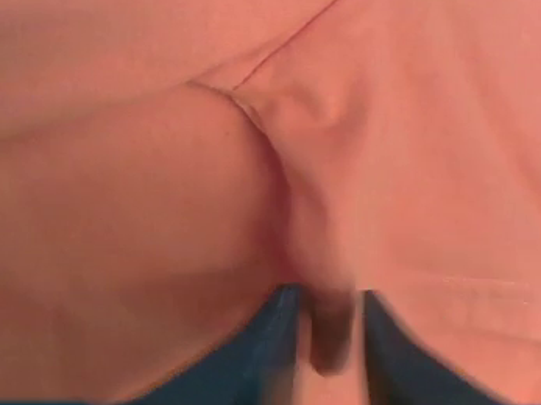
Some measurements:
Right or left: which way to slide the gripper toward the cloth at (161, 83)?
Left
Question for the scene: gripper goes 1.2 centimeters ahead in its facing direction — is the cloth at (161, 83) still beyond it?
Yes
